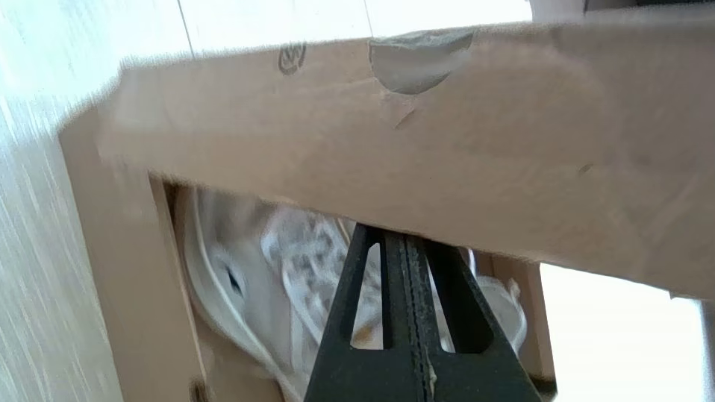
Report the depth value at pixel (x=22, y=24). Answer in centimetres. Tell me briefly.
Around 25.9 cm.
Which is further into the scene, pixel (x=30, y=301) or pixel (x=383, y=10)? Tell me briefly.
Pixel (x=383, y=10), by depth.
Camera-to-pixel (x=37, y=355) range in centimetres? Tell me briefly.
Somewhere near 27.1 cm.
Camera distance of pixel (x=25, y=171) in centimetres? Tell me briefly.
About 26.5 cm from the camera.
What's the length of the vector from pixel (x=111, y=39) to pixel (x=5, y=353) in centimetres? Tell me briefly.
Straight line: 18.5 cm.
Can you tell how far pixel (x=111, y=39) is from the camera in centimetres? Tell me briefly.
Around 27.5 cm.
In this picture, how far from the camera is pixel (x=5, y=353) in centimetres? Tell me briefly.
I'd estimate 26.0 cm.
